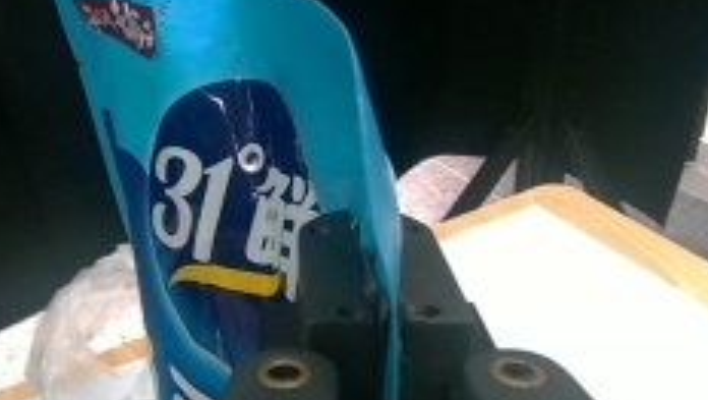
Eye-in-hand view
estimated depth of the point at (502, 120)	1.53 m
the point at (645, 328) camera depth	0.40 m
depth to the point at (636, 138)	1.35 m
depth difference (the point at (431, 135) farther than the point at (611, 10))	0.26 m
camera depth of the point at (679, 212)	1.64 m
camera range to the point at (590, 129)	1.43 m
